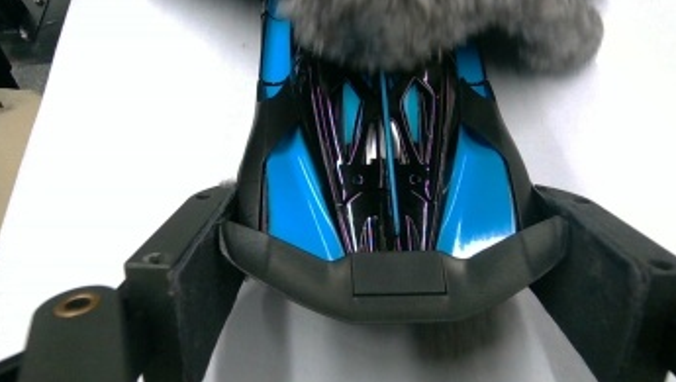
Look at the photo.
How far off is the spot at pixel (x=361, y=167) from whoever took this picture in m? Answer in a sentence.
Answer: That's 0.082 m.
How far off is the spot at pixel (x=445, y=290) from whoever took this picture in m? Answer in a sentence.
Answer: That's 0.065 m.
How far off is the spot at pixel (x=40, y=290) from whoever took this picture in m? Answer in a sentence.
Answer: That's 0.110 m.
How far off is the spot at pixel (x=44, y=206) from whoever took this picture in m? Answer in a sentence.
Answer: That's 0.122 m.
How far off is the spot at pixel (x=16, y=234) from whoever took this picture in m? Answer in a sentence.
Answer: That's 0.117 m.
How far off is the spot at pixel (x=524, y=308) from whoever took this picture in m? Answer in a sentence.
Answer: That's 0.107 m.
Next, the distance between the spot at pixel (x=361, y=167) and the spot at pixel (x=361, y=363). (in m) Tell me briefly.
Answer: 0.049 m
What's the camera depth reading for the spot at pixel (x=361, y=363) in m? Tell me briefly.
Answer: 0.101 m or so.
